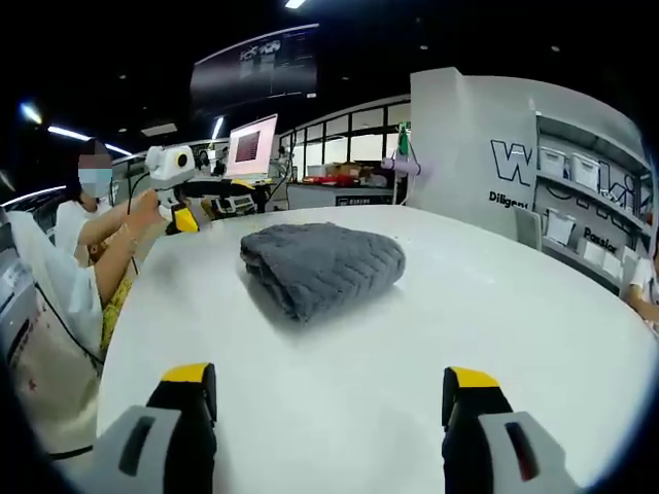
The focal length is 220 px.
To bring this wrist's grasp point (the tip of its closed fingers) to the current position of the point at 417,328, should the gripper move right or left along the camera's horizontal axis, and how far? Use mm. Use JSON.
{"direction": "right", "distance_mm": 89}

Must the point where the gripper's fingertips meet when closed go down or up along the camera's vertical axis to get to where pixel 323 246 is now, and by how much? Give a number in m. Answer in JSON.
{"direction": "up", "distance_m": 0.077}

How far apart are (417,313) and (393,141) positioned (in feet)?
12.444

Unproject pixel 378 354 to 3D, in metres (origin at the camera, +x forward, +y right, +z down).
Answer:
(0.193, 0.047, 0.087)

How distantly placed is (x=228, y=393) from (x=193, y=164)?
14.04 inches

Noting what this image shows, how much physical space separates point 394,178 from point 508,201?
1410 millimetres

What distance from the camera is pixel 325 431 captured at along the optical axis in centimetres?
11.9

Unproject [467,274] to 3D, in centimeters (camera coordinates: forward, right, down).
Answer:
(35.9, 26.8, 1.8)

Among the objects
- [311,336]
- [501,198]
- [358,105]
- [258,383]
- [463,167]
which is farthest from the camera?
[358,105]

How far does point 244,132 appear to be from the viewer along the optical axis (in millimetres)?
709

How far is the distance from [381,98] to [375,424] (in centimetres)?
424.1

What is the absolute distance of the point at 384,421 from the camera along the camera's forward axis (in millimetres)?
126

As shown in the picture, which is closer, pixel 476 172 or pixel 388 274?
pixel 388 274

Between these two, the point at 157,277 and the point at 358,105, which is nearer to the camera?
the point at 157,277

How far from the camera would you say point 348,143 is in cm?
400.1

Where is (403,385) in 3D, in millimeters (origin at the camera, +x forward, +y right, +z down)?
(157, 62, 103)

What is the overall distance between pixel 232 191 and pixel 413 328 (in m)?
0.359

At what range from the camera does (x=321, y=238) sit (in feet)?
0.910

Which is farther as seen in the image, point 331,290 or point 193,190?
point 193,190

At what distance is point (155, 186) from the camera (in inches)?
10.08

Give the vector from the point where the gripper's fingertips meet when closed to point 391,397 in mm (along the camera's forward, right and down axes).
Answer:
(18, 38, 52)

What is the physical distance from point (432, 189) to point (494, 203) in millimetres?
822

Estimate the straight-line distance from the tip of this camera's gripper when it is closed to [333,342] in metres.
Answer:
0.084

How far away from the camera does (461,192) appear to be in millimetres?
2136

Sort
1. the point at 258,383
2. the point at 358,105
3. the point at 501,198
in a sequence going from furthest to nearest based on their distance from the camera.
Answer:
the point at 358,105 → the point at 501,198 → the point at 258,383

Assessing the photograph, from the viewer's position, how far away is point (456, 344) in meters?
0.198

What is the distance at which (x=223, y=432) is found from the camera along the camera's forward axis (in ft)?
0.347
